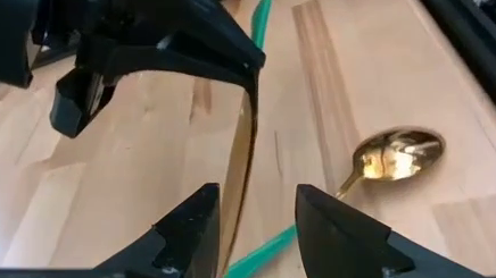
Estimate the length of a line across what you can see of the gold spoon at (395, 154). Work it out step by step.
Physical span ≈ 4.7 cm
Edge pixels: (352, 166), (442, 142)
Span in the image = √((442 - 352)² + (166 - 142)²) = 93 px
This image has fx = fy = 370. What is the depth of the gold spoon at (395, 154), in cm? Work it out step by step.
Distance from the camera = focal length × physical span / span in the image = 370 × 4.7 / 93 = 18.7 cm
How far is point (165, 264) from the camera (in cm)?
6.1
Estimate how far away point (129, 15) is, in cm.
18.0
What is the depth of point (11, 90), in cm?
47.4
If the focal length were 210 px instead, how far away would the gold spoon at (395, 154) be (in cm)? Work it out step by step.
Distance from the camera = focal length × physical span / span in the image = 210 × 4.7 / 93 = 10.6 cm
